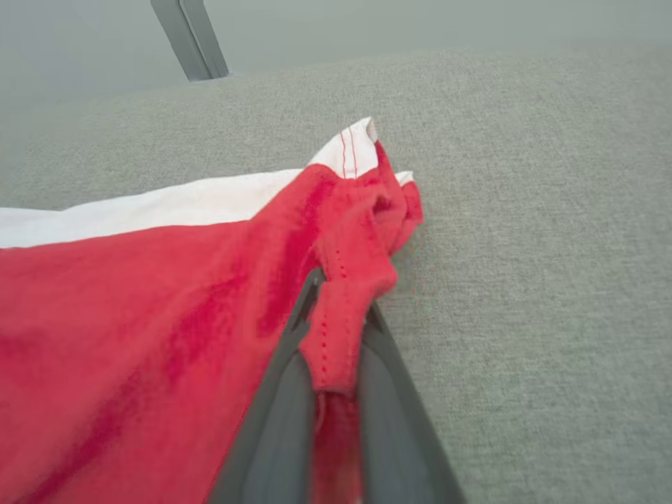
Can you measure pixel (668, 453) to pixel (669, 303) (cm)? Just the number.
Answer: 5.8
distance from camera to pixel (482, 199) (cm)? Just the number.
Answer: 17.5
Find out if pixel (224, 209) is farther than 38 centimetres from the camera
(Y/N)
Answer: N.
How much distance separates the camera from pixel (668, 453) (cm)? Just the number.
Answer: 10.9
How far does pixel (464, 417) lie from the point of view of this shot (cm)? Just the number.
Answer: 12.1
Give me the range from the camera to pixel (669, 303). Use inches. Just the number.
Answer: 5.4
